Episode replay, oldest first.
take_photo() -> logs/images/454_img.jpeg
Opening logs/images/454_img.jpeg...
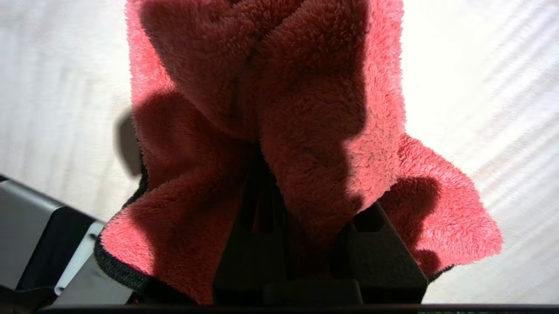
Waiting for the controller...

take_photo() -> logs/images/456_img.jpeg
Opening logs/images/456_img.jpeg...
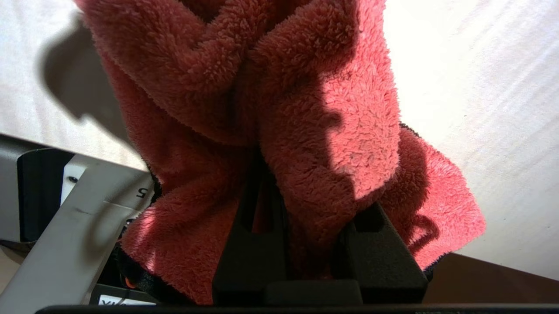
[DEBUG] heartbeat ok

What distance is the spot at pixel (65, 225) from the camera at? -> Maybe 0.221 m.
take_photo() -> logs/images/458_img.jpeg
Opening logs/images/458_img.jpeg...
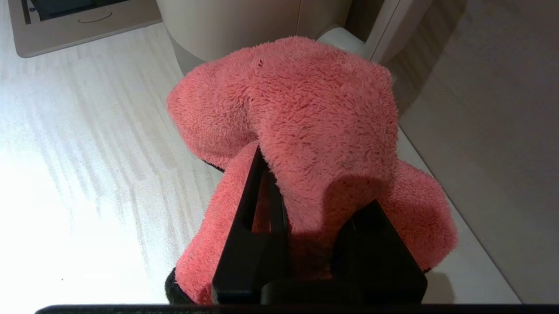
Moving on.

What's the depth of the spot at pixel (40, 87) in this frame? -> Estimated at 0.249 m.
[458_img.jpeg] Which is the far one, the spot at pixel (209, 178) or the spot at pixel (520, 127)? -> The spot at pixel (209, 178), by depth.
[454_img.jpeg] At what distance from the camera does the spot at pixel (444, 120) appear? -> The camera is 0.132 m from the spot at pixel (444, 120).
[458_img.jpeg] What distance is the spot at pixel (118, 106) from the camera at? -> The camera is 0.245 m from the spot at pixel (118, 106).
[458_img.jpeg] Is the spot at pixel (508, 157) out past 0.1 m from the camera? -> yep
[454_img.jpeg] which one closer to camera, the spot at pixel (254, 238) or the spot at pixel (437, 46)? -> The spot at pixel (254, 238), it seems.
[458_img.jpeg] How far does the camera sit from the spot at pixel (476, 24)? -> Maybe 0.145 m.
